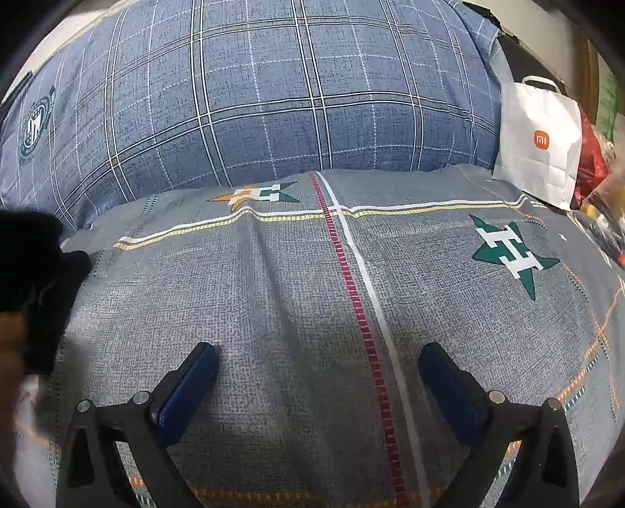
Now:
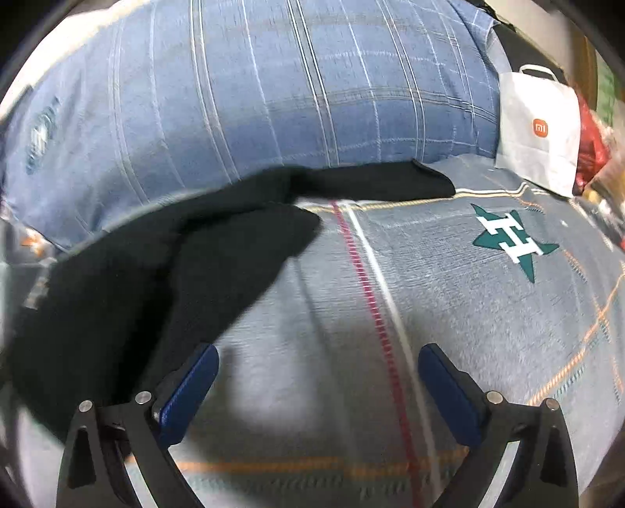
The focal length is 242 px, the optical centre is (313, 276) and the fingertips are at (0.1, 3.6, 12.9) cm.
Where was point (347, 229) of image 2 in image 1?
[337, 238]
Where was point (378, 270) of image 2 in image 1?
[369, 283]
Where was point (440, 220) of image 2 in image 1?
[438, 231]
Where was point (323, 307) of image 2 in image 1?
[307, 323]
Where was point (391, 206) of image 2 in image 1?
[386, 214]
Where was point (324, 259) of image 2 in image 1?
[311, 269]
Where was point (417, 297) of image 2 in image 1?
[412, 317]
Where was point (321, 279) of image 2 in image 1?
[305, 292]
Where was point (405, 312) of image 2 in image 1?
[398, 334]
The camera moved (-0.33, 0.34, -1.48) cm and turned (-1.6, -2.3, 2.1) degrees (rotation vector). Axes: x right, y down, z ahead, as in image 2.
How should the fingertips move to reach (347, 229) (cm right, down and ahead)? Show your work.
In image 1: (337, 238)
Lens distortion: small
Without the rotation = (337, 238) rotated by (1.6, 2.3, -2.1) degrees = (345, 230)
Parallax in x = 345 - 347 = -2 px, too small to triangulate
Estimated depth ≈ 18.8 cm
Right of the camera = (x - centre x) × depth / focal length = (347 - 313) × 18.8 / 242 = 2.6 cm
Down from the camera = (y - centre y) × depth / focal length = (229 - 276) × 18.8 / 242 = -3.7 cm
From the fingertips = (right, down, depth) - fingertips = (2.6, -3.7, 18.8) - (0.1, 3.6, 12.9) = (2.5, -7.3, 5.9) cm
Between the fingers? no
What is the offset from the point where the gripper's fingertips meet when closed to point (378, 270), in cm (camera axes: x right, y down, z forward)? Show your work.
In image 1: (369, 283)
Lens distortion: small
Without the rotation = (369, 283) rotated by (1.6, 2.3, -2.1) degrees = (379, 274)
Parallax in y = 274 - 270 = 4 px, too small to triangulate
Estimated depth ≈ 15.8 cm
Right of the camera ≈ 4.4 cm
Down from the camera ≈ -0.4 cm
From the fingertips = (right, down, depth) - fingertips = (4.4, -0.4, 15.8) - (0.1, 3.6, 12.9) = (4.3, -4.0, 2.9) cm
Between the fingers? no
